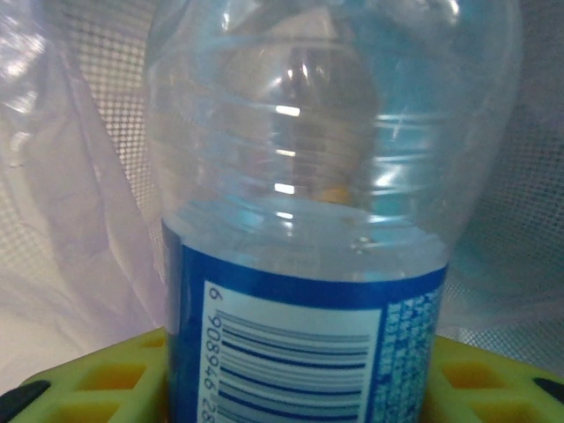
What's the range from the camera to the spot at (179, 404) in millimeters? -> 63
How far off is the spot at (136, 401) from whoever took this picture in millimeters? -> 57
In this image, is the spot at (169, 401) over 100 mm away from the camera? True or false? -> False
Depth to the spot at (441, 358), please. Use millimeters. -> 71
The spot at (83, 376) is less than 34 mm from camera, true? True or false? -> False
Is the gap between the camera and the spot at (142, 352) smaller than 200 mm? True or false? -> True
